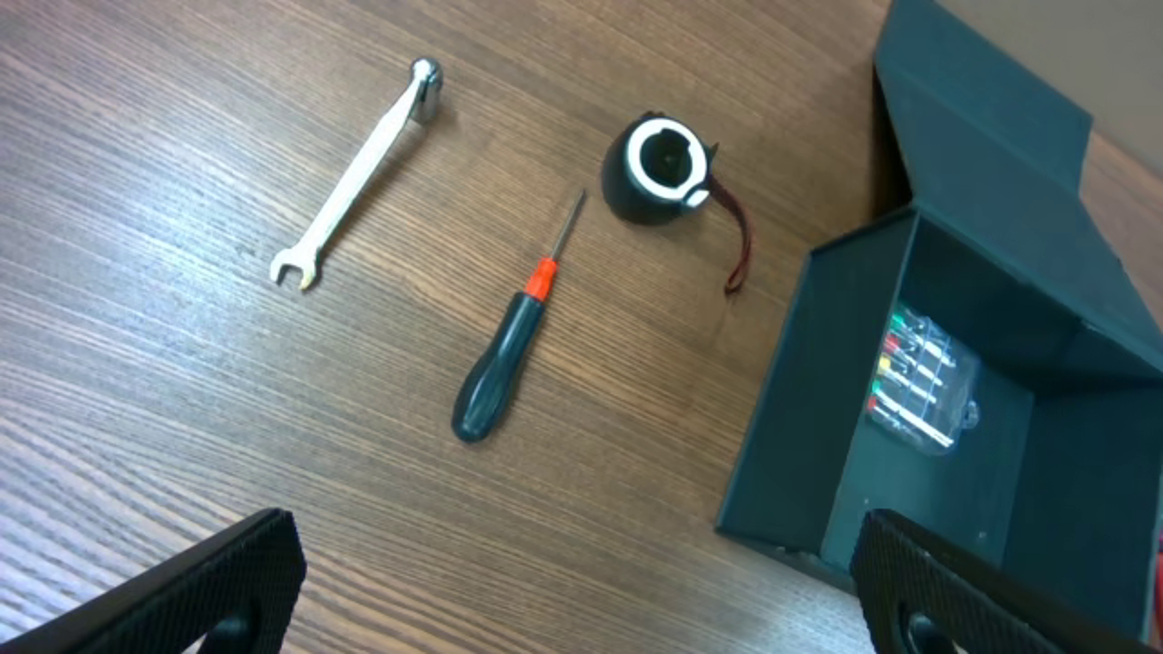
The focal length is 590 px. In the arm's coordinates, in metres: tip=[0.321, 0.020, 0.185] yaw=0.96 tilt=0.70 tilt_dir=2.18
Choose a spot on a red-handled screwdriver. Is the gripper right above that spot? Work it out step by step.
Red-handled screwdriver: pixel (486, 391)
Going straight down, the gripper lands at: (461, 473)
Error right in the picture ≈ 0.008 m
Error up in the picture ≈ 0.039 m
Picture right, in the arm's axes = (cos(yaw), sin(yaw)) = (cos(0.96), sin(0.96)) = (0.574, 0.819)
Picture up, in the arm's axes = (-sin(yaw), cos(yaw)) = (-0.819, 0.574)
Move = error right × picture right + error up × picture up = 0.008 × (0.574, 0.819) + 0.039 × (-0.819, 0.574) = (-0.027, 0.029) m
Target = tip + move = (0.321, 0.020) + (-0.027, 0.029) = (0.294, 0.049) m
Length of the move = √((-0.027)² + 0.029²) = 0.040 m
Lined up (within 0.02 m)? 0.040 ≥ 0.02, so no
